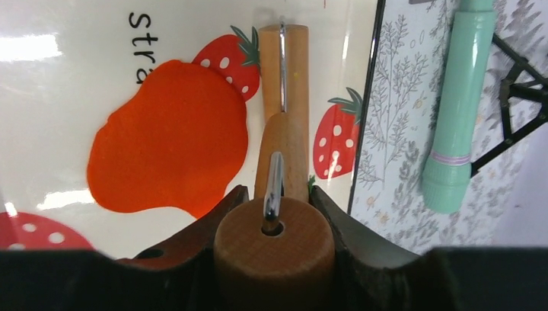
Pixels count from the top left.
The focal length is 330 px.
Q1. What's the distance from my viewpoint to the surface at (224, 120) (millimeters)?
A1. Close to 223 millimeters.

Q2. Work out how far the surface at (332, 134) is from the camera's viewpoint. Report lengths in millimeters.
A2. Close to 276 millimeters.

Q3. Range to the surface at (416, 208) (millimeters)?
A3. 388 millimeters or so.

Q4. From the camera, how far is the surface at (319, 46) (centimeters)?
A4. It's 23.5 centimeters away.

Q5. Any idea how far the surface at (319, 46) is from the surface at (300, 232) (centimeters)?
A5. roughly 18.1 centimeters

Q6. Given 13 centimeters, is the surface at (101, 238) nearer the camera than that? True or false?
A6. false

